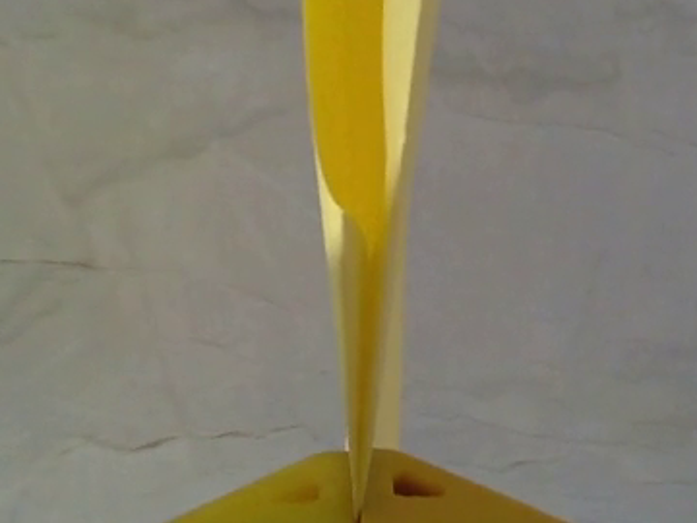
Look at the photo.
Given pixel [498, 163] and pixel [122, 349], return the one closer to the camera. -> I'd say pixel [122, 349].
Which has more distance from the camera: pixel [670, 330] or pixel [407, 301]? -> I'd go with pixel [670, 330].
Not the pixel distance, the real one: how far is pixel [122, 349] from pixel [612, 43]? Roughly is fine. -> They're about 201 mm apart.
